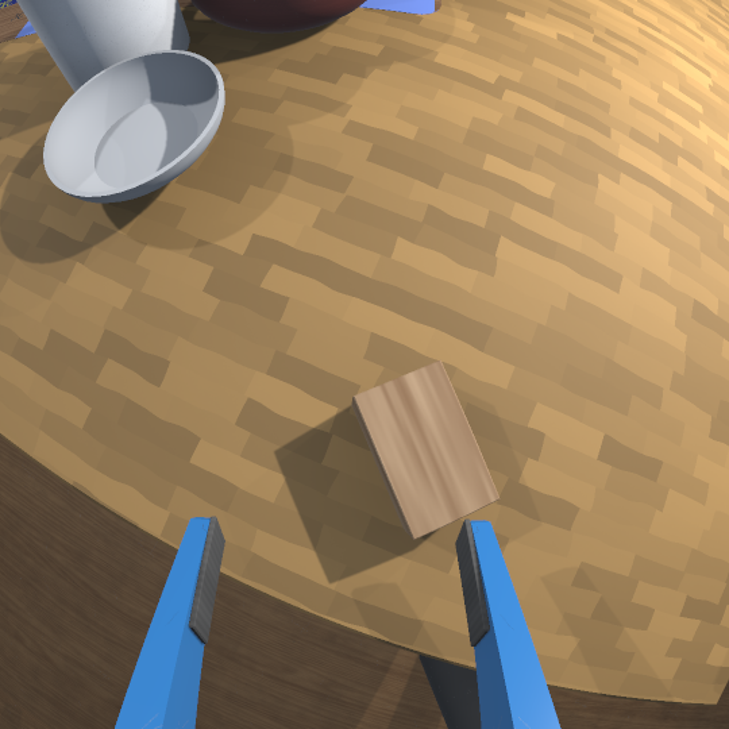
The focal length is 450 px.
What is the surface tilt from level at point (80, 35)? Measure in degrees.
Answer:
90 deg
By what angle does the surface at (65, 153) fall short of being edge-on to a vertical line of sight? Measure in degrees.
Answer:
34 deg
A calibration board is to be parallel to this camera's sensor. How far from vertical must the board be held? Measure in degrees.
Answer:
78 deg
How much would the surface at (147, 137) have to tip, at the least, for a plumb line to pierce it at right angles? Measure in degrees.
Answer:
0 deg
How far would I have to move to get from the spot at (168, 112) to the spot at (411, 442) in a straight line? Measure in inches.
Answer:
8 in
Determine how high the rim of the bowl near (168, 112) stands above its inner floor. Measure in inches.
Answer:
1 in
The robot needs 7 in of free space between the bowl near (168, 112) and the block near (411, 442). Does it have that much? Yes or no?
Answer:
No
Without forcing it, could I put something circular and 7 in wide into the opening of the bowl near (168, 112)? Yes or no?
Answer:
No
